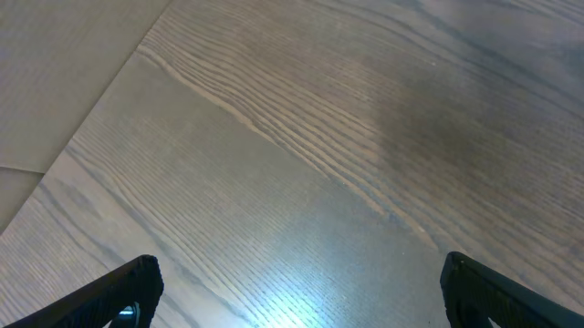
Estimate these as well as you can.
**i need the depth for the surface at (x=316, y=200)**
Roughly 34.8 centimetres.

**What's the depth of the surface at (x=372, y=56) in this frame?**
Roughly 36.9 centimetres.

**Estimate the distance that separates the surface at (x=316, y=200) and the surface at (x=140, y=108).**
Roughly 30.1 centimetres.

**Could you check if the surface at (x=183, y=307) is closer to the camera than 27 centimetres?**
No.

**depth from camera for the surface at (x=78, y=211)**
Roughly 43.2 centimetres.

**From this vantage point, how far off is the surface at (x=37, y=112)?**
Roughly 41.9 centimetres.

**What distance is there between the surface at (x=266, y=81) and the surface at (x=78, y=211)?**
Roughly 33.7 centimetres.

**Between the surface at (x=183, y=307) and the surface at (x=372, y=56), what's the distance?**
Roughly 38.9 centimetres.

